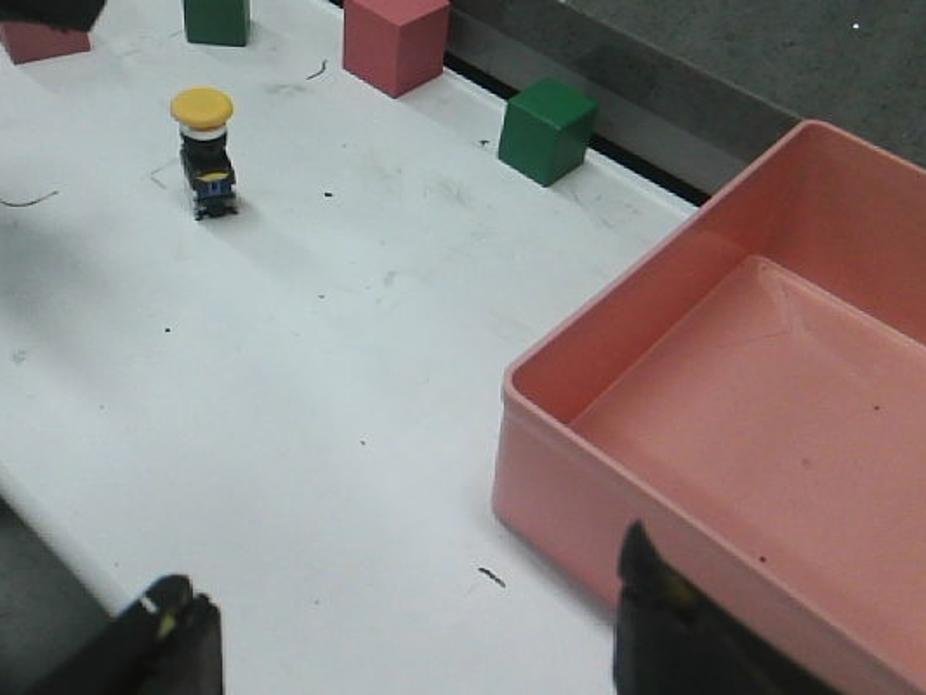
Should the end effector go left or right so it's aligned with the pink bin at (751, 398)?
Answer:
right
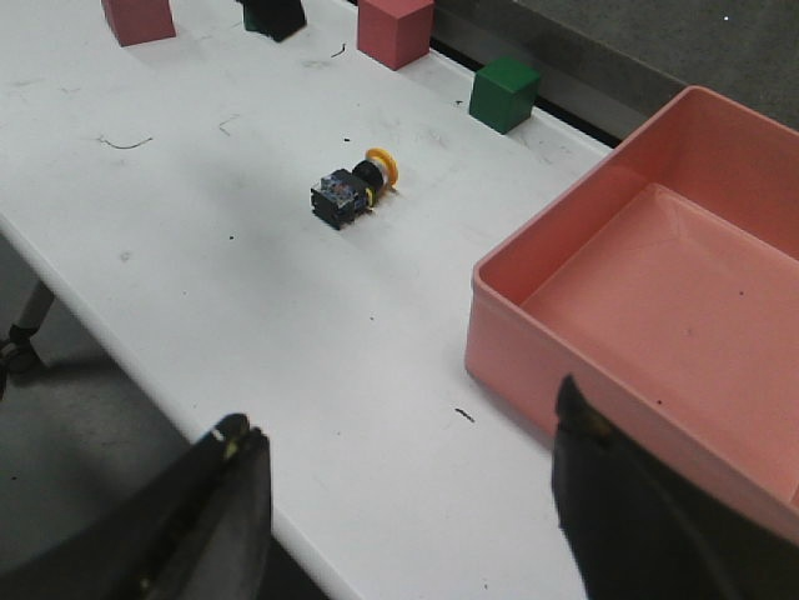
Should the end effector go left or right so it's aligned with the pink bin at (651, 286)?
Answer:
right
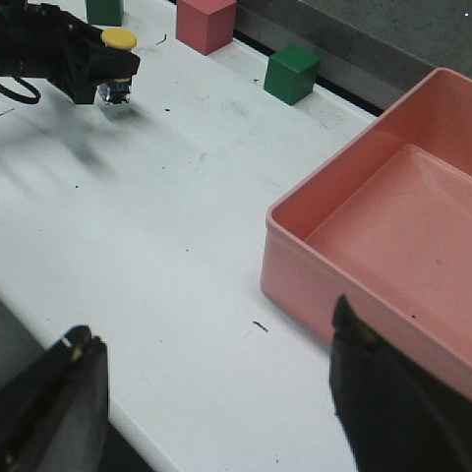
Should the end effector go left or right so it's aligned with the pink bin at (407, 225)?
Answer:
right
